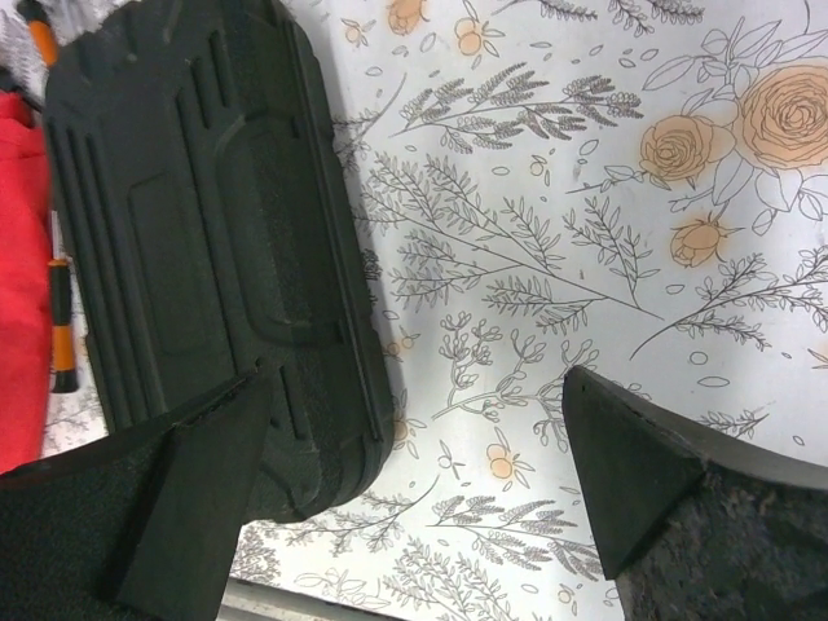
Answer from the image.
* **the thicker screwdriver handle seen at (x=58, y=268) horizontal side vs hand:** left
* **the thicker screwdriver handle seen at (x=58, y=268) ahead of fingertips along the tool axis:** 168 mm
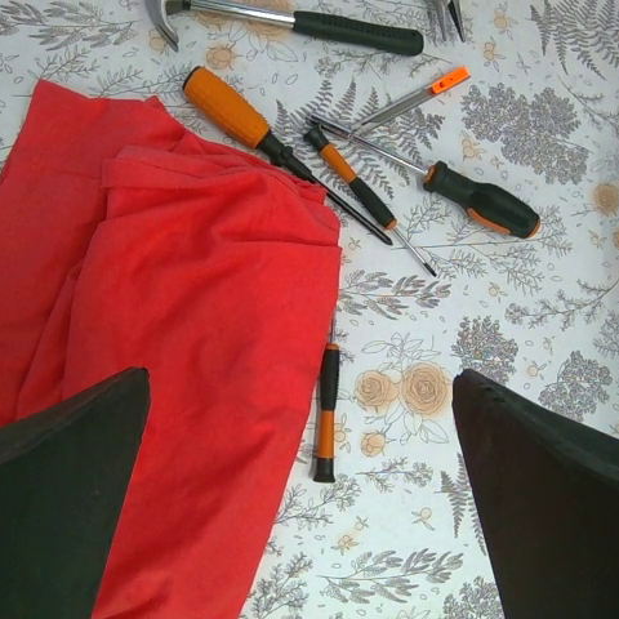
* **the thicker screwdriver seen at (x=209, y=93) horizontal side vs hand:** left
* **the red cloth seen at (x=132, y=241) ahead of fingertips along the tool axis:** 140 mm
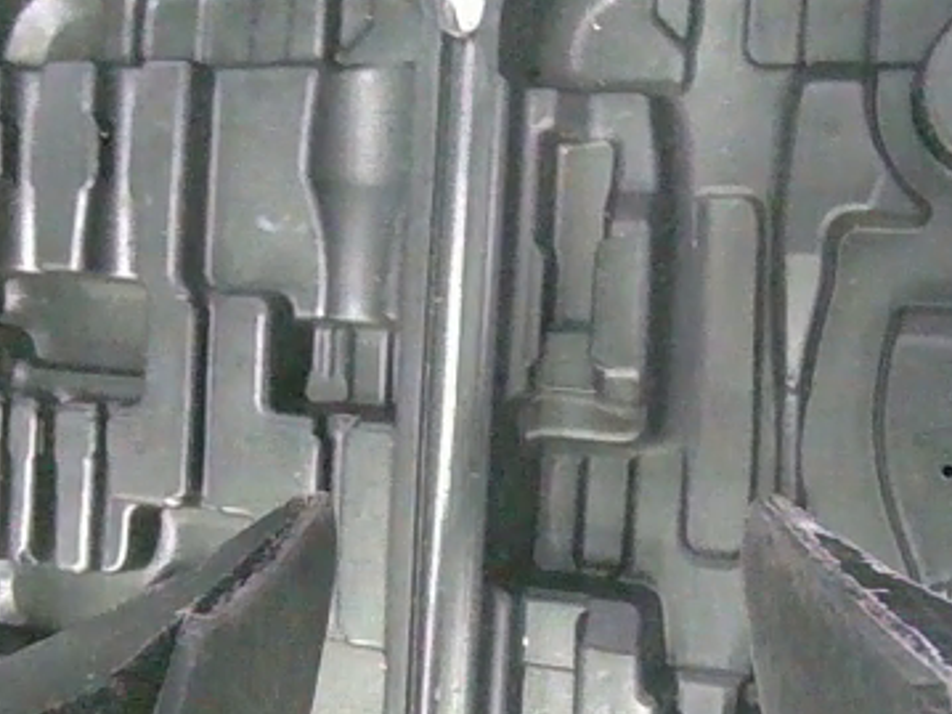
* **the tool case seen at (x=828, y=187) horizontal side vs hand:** right
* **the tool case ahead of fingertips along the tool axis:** 83 mm
